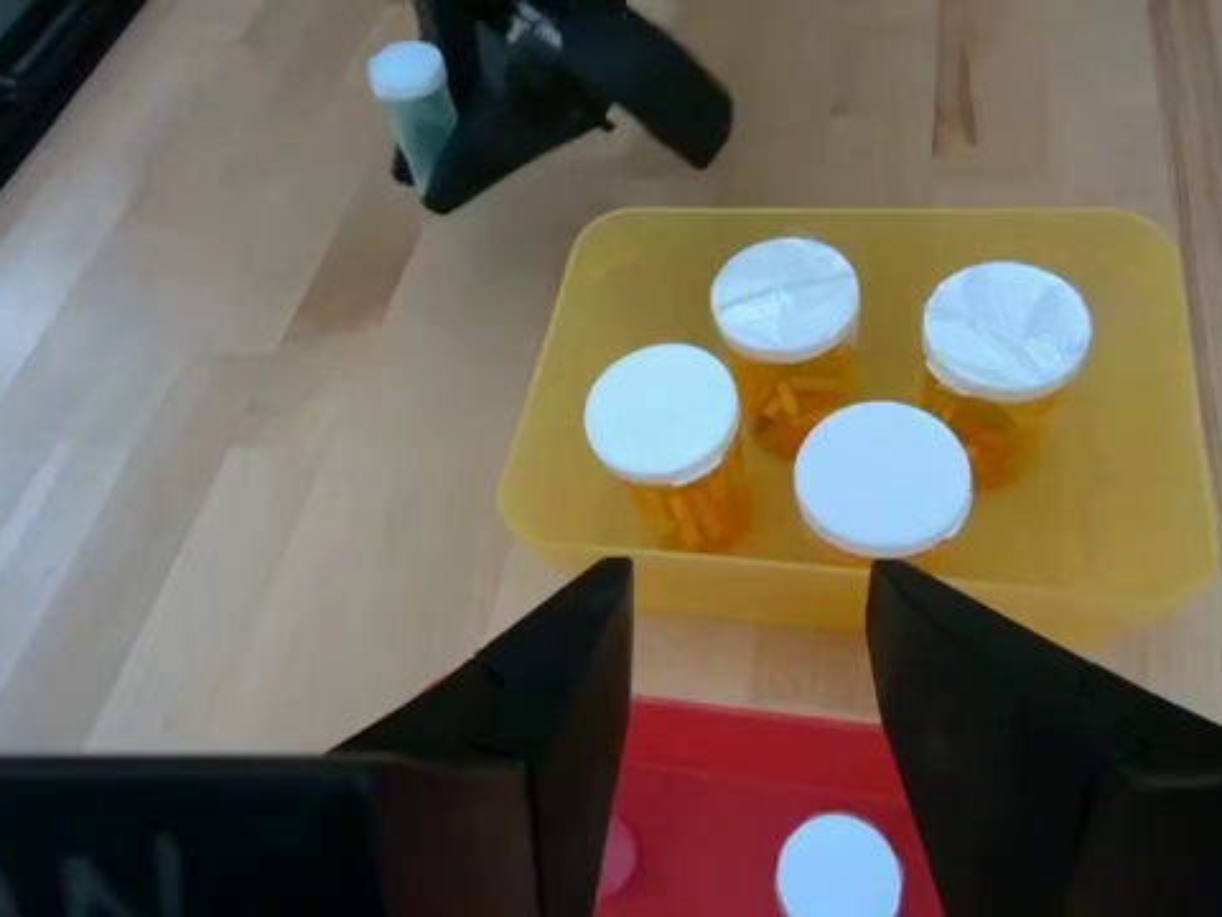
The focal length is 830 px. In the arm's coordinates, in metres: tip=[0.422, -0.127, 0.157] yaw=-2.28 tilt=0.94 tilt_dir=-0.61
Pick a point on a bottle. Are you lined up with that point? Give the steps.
Bottle: pixel (408, 64)
Going straight down, the gripper lands at: (784, 832)
Gap right in the picture: about -0.120 m
Gap up in the picture: about 0.254 m
Picture right, in the arm's axes = (cos(yaw), sin(yaw)) = (cos(-2.28), sin(-2.28)) = (-0.651, -0.759)
Picture up, in the arm's axes = (-sin(yaw), cos(yaw)) = (0.759, -0.651)
Move = gap right * picture right + gap up * picture up = -0.120 * (-0.651, -0.759) + 0.254 * (0.759, -0.651) = (0.271, -0.074) m
New position = tip + move = (0.422, -0.127) + (0.271, -0.074) = (0.693, -0.201) m
Length of the move = sqrt(0.271^2 + (-0.074)^2) = 0.281 m
Lined up (within 0.02 m)? 0.281 >= 0.02, so no
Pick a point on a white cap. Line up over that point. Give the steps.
White cap: pixel (1009, 317)
Going straight down, the gripper lands at: (784, 832)
Gap right in the picture: about 0.075 m
Gap up in the picture: about 0.121 m
Picture right, in the arm's axes = (cos(yaw), sin(yaw)) = (cos(-2.28), sin(-2.28)) = (-0.651, -0.759)
Picture up, in the arm's axes = (-sin(yaw), cos(yaw)) = (0.759, -0.651)
Move = gap right * picture right + gap up * picture up = 0.075 * (-0.651, -0.759) + 0.121 * (0.759, -0.651) = (0.043, -0.136) m
New position = tip + move = (0.422, -0.127) + (0.043, -0.136) = (0.465, -0.263) m
Length of the move = sqrt(0.043^2 + (-0.136)^2) = 0.143 m
Already lined up (within 0.02 m)? 0.143 >= 0.02, so no
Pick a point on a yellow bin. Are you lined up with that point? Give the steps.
Yellow bin: pixel (1083, 551)
Going straight down, the gripper lands at: (784, 832)
Gap right in the picture: about 0.103 m
Gap up in the picture: about 0.080 m
Picture right, in the arm's axes = (cos(yaw), sin(yaw)) = (cos(-2.28), sin(-2.28)) = (-0.651, -0.759)
Picture up, in the arm's axes = (-sin(yaw), cos(yaw)) = (0.759, -0.651)
Move = gap right * picture right + gap up * picture up = 0.103 * (-0.651, -0.759) + 0.080 * (0.759, -0.651) = (-0.006, -0.130) m
New position = tip + move = (0.422, -0.127) + (-0.006, -0.130) = (0.416, -0.257) m
Length of the move = sqrt((-0.006)^2 + (-0.130)^2) = 0.130 m
Lined up (within 0.02 m)? 0.130 >= 0.02, so no
